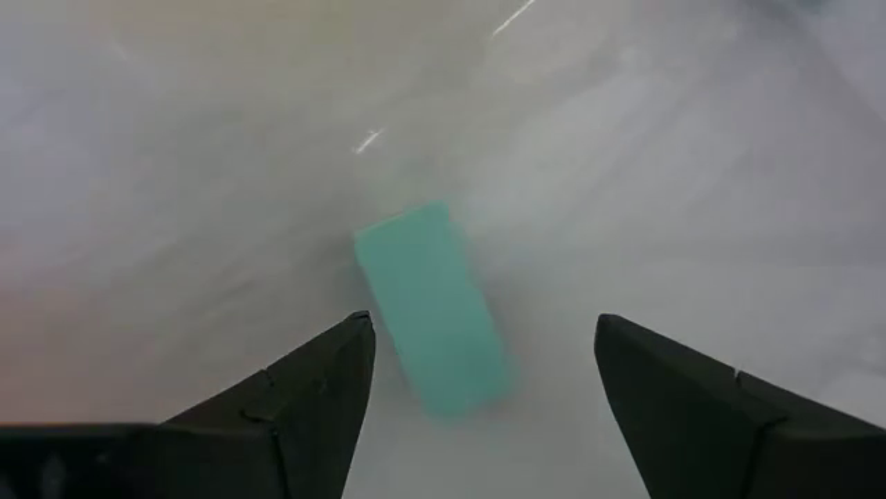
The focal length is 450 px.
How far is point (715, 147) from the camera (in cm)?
16.7
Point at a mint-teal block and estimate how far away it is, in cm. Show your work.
Location: (410, 255)
Edge pixels: (396, 216), (474, 406)
Size in the image = √((474 − 396)² + (406 − 216)²) = 205 px
Real size ≈ 5.8 cm
Depth = focal length × real size / size in the image = 450 × 5.8 / 205 = 12.7 cm
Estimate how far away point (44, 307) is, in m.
0.121
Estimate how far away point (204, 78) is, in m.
0.130
